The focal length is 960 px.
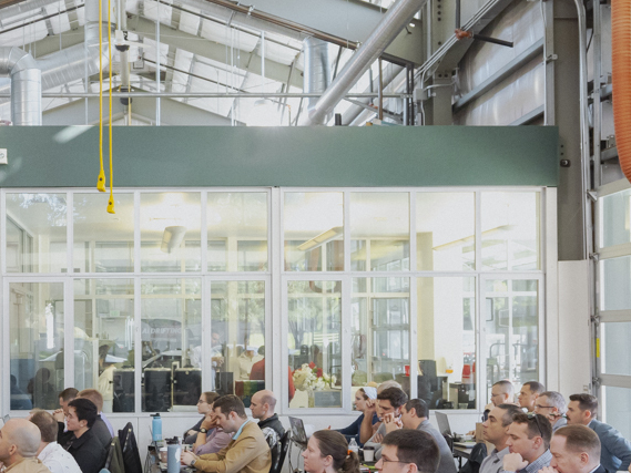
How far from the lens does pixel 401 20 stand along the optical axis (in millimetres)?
9925

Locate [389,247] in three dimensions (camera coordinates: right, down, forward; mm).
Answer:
(769, 140, 10655)

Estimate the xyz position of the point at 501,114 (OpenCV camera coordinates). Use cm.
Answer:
(211, -138, 1190)

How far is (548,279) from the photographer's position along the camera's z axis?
10.6 m

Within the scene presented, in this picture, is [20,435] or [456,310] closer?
[20,435]

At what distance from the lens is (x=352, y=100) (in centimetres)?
1435

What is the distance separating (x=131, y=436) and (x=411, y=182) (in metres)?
4.75

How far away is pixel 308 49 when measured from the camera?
13038 millimetres

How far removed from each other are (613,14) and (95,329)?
5.88 meters

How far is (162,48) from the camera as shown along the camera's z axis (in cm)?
1789

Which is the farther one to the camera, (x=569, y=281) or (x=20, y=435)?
(x=569, y=281)

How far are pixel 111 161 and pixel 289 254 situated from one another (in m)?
2.17

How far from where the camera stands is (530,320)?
34.9 ft

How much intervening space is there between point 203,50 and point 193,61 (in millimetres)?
1894

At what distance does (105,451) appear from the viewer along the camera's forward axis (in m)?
6.14

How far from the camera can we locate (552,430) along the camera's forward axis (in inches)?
207

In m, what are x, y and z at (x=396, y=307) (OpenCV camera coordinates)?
(0.85, 0.79, 10.61)

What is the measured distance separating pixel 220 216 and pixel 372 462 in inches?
173

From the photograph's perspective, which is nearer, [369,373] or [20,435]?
[20,435]

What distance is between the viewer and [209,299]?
33.8 ft

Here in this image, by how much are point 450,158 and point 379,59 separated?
3534 millimetres
